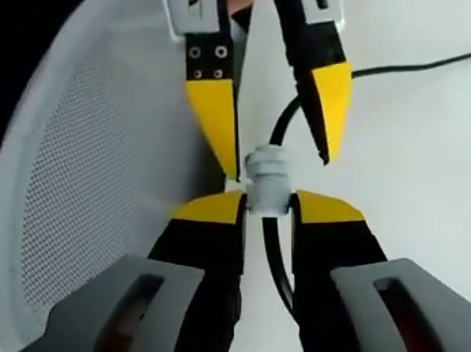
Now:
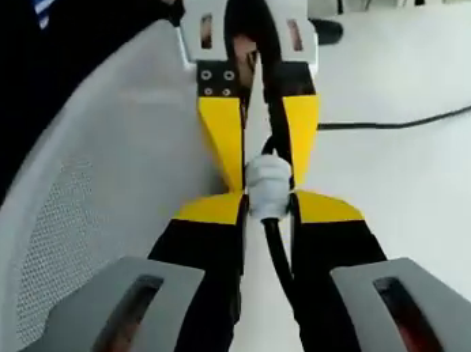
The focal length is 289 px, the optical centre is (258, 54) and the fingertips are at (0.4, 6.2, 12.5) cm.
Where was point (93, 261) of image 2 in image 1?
[93, 213]
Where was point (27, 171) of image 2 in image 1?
[17, 126]
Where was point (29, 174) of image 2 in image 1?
[19, 129]
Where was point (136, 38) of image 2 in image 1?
out of view
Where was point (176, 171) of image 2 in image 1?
[171, 103]
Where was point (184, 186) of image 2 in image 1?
[181, 120]
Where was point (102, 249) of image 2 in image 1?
[101, 197]
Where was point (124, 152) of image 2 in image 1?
[117, 88]
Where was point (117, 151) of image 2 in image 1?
[110, 88]
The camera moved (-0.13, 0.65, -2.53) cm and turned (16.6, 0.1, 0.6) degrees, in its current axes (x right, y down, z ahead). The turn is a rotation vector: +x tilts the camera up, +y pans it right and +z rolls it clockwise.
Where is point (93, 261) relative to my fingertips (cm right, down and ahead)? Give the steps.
In image 1: (93, 213)
Lens distortion: too large to triangulate
Depth ≈ 17.4 cm
Right of the camera ≈ -14.6 cm
Down from the camera ≈ 18.4 cm
Offset = (right, down, depth) − fingertips = (-14.6, 18.4, 17.4) − (0.4, 6.2, 12.5) = (-15.0, 12.2, 4.9) cm
Would the fingertips close on that exact spot? no
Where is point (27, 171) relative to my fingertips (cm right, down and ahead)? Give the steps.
In image 1: (17, 126)
Lens distortion: too large to triangulate
Depth ≈ 17.2 cm
Right of the camera ≈ -19.7 cm
Down from the camera ≈ 10.0 cm
Offset = (right, down, depth) − fingertips = (-19.7, 10.0, 17.2) − (0.4, 6.2, 12.5) = (-20.1, 3.8, 4.7) cm
Would the fingertips close on that exact spot? no
